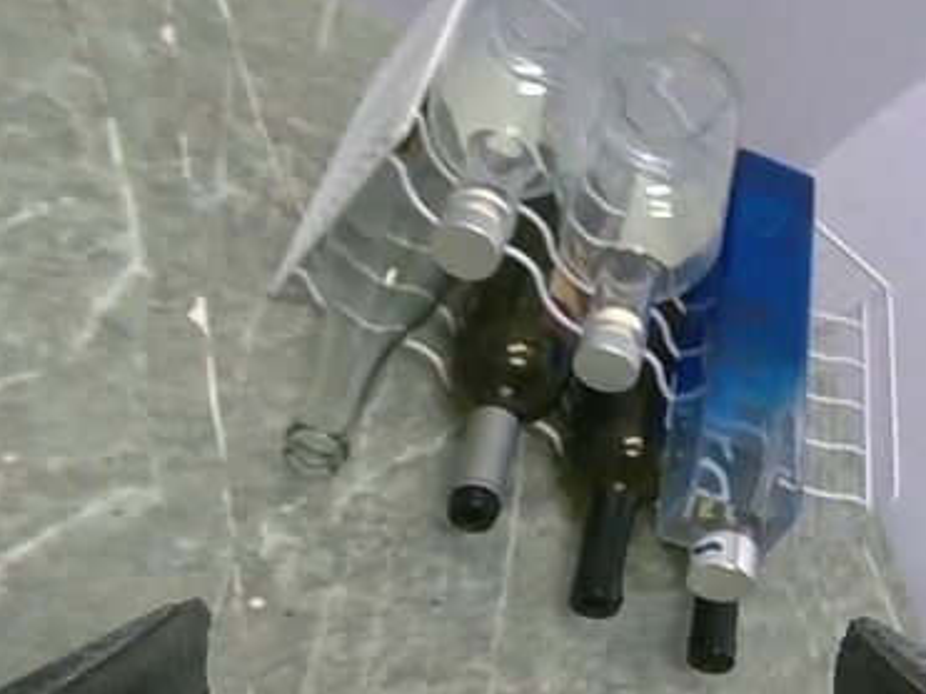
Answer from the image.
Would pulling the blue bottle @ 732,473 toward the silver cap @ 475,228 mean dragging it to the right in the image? no
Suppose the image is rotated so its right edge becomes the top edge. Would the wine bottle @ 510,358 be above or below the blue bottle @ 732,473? below
